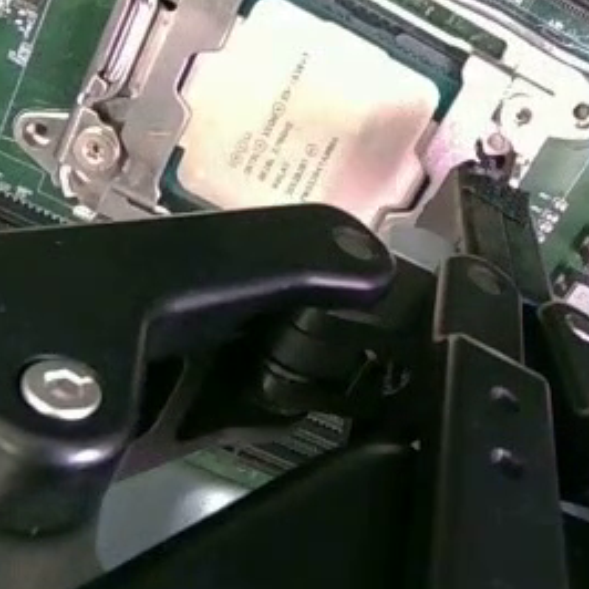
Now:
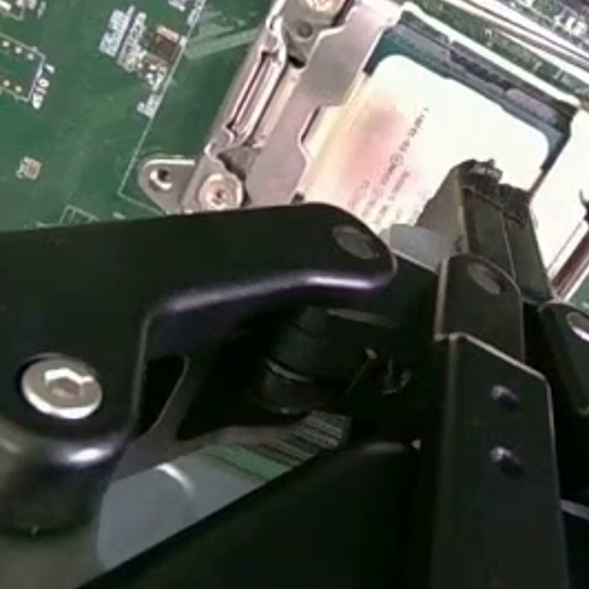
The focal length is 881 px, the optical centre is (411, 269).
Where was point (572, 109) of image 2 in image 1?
[464, 55]
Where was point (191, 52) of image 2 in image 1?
out of view
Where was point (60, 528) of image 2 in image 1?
on the gripper
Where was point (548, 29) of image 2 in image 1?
out of view
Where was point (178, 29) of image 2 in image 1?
out of view
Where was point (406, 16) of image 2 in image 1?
out of view
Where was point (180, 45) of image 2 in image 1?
out of view
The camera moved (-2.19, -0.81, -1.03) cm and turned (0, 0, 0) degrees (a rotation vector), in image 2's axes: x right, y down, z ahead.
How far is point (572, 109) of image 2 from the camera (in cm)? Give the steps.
In image 1: (464, 55)
Lens distortion: small
Corrected for the turn = (464, 55) rotated by (0, 0, 0) degrees = (464, 55)
Parallax in x = 464 - 572 = -108 px
Pixels from centre = 464 - 411 = 53 px
Depth = (focal length · move right - pixels from centre · move ahead) / parallax = (881 · (-2.19) - 53 · (-1.03)) / (-108) = (-1929.39 - (-54.59)) / (-108) = -1874.8 / (-108) = 17.4 cm
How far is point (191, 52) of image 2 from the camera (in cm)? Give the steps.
In image 1: out of view, so can't triangulate
Depth ≈ 17.4 cm
